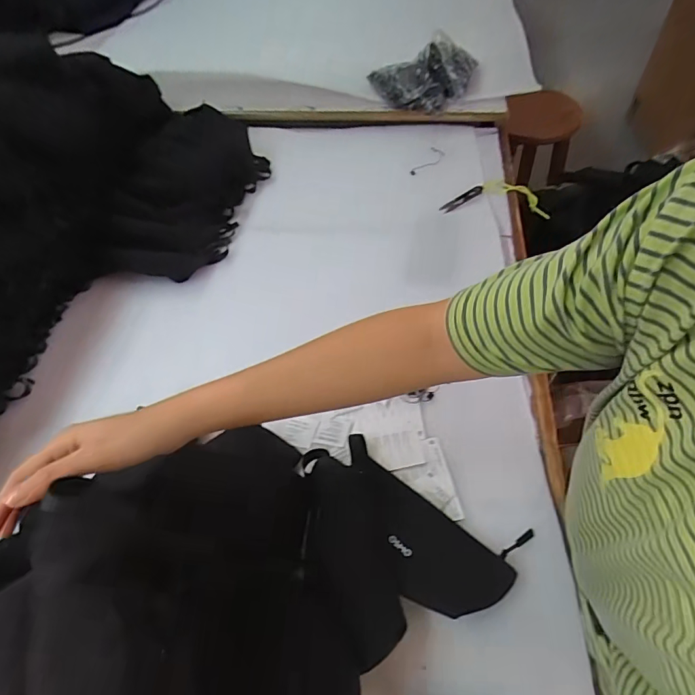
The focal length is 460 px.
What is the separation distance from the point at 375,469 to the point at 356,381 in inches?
7.62

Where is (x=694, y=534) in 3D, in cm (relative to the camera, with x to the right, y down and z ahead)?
(17.7, 9.6, 23.4)

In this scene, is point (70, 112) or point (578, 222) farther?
point (578, 222)

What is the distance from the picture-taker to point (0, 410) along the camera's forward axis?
24.21 inches

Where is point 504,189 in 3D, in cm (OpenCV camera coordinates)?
(29.6, -29.7, 86.2)

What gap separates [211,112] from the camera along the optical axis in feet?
2.97

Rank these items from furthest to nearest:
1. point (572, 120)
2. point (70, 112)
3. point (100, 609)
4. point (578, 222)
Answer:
point (572, 120) → point (578, 222) → point (70, 112) → point (100, 609)

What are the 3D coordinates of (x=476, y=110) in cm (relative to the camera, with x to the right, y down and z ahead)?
(26.3, -48.5, 93.6)

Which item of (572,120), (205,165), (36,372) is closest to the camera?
(36,372)

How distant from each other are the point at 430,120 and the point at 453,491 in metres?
0.78

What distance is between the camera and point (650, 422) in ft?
0.87

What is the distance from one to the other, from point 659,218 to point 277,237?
0.66 metres

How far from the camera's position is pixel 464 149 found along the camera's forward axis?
968 mm

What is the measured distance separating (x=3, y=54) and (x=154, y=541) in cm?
72.6

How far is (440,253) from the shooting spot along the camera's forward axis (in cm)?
85.3

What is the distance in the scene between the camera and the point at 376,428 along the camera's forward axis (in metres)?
0.57

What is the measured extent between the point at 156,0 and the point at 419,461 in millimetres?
1672

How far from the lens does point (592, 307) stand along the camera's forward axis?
0.26 m

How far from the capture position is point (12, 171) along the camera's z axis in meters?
0.62

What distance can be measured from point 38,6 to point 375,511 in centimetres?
149.6

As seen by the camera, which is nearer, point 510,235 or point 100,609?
point 100,609

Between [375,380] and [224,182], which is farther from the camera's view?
[224,182]

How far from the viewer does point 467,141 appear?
0.96 meters
